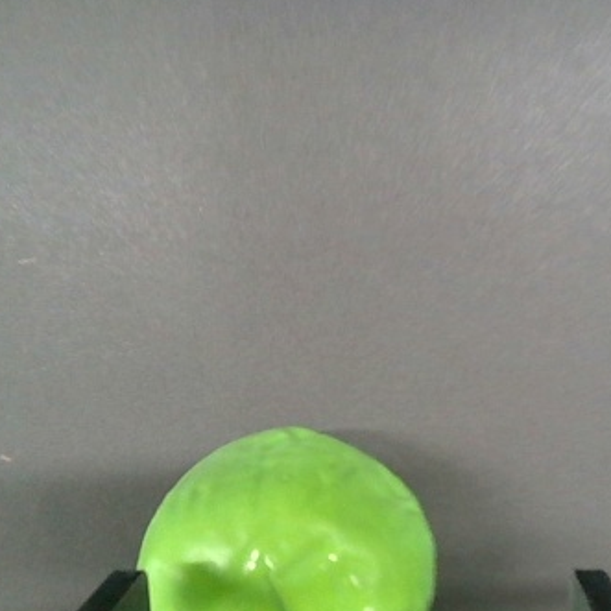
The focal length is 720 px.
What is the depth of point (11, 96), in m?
0.22
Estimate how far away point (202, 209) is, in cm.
21.6
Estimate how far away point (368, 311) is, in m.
0.22
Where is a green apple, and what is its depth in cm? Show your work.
Pixel: (287, 562)
Endpoints: (151, 600), (434, 571)
Size in pixels = √((434 - 151)² + (600 - 571)²) = 284 px
Real size ≈ 6.4 cm
Depth = focal length · real size / size in pixels = 720 · 6.4 / 284 = 16.2 cm
